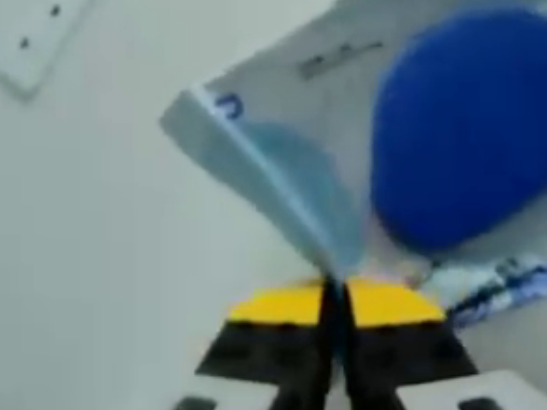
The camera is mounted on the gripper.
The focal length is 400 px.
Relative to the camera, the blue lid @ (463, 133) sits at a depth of 12 cm.
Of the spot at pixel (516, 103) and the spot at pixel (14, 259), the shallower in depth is the spot at pixel (516, 103).
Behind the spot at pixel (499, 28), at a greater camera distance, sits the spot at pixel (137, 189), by 11 cm.
